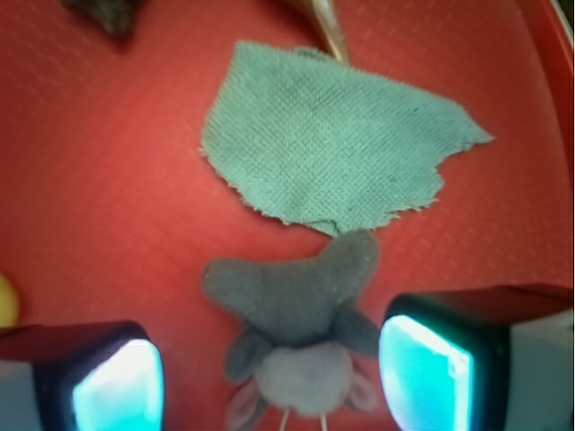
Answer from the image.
### Is the spot at pixel (x=155, y=250) nearer than 3 in to the camera or not?
A. No
B. Yes
A

### How far away does the gray animal at (x=292, y=310) sit from the point where this was shot?
A. 3.8 in
B. 1.8 in
C. 8.0 in
A

### Depth reading at the spot at pixel (x=128, y=214)?
A. 2.2 in
B. 1.1 in
C. 0.5 in
D. 4.6 in
D

### Judge whether the spot at pixel (x=464, y=195) lies more than 3 in away from the camera.
A. No
B. Yes
B

### What depth would a depth sensor at the camera report for the spot at pixel (x=31, y=15)?
A. 0.7 in
B. 4.5 in
C. 2.4 in
D. 1.3 in
B

